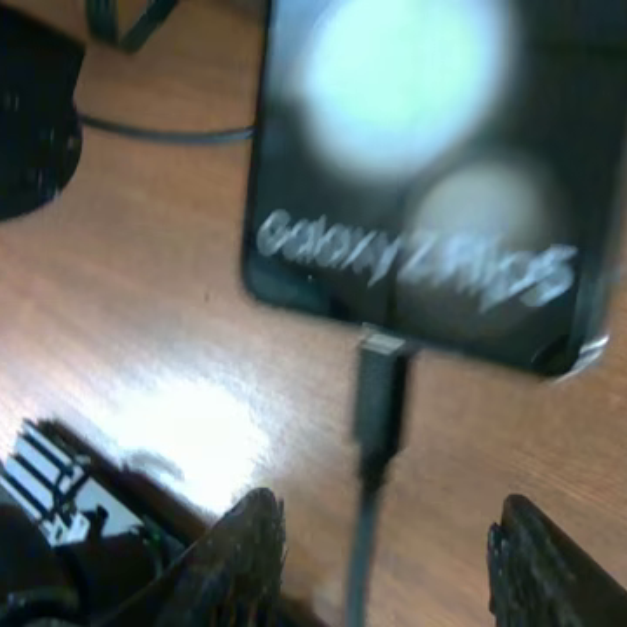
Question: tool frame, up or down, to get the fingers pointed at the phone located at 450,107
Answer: Up.

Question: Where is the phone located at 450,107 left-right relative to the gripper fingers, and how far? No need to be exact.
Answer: 1cm right.

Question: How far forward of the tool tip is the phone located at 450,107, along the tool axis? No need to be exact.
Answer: 2cm.

